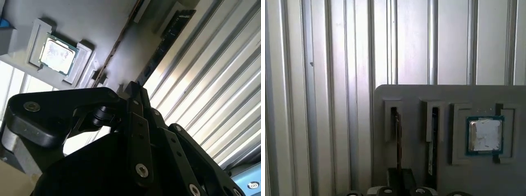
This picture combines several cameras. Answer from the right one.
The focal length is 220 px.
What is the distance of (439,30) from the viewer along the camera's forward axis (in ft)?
0.71

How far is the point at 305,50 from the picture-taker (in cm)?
20.4

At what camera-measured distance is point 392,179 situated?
140mm

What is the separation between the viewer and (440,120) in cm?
19.1

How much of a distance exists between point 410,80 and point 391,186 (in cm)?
11.2

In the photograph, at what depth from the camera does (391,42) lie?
211 mm

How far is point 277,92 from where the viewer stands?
0.661 feet

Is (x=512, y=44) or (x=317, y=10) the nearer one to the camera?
(x=317, y=10)

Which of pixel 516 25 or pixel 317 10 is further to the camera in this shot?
pixel 516 25

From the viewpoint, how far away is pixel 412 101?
0.669ft

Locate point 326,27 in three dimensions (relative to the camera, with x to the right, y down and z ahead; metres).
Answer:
(-0.064, -0.064, 0.205)

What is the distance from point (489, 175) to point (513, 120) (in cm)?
5.8

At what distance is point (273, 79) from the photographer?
0.659 feet

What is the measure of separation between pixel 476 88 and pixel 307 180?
18.6 cm

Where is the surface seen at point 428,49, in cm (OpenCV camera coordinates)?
(3.1, -4.6, 21.5)

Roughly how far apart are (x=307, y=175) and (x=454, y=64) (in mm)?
179

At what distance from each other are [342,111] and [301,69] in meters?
0.05

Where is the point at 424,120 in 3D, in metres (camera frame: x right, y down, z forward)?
(0.026, 0.021, 0.201)

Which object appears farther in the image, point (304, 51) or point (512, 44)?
point (512, 44)

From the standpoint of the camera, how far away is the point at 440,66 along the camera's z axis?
21.7 centimetres

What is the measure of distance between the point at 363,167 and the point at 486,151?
11.8 centimetres
